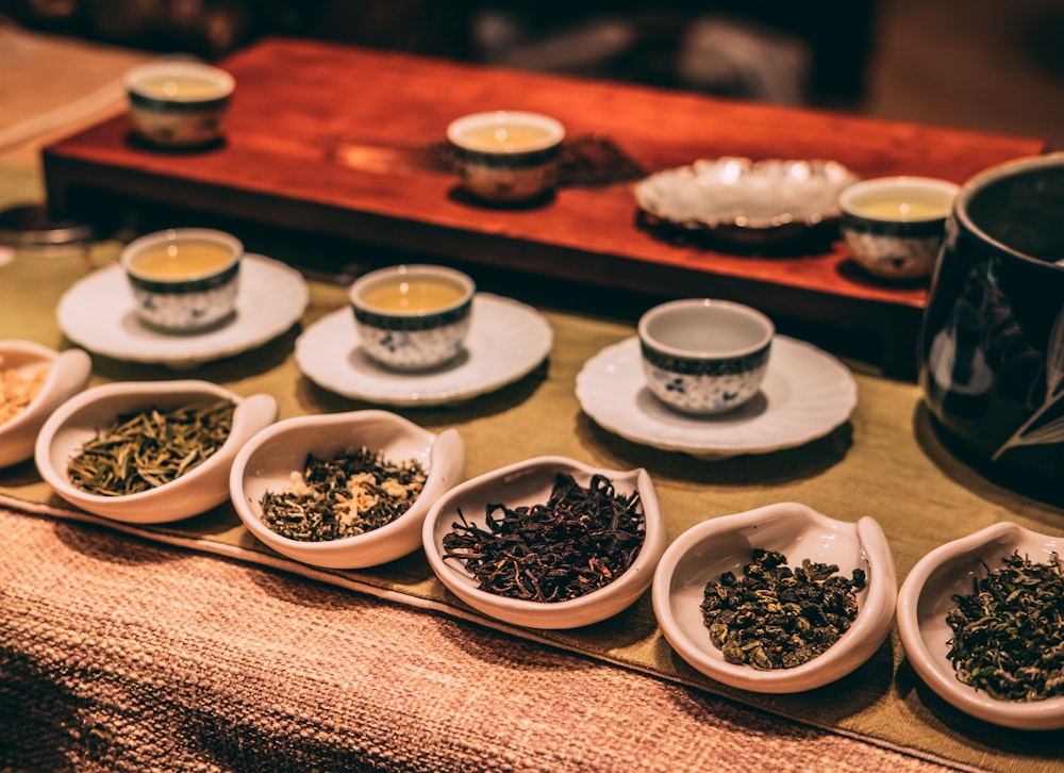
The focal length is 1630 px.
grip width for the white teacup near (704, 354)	6 cm.
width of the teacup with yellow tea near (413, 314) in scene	6 cm.
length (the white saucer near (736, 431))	14 cm.
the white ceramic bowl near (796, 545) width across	10 cm.
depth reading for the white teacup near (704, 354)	78 cm.
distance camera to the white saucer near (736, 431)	80 cm.
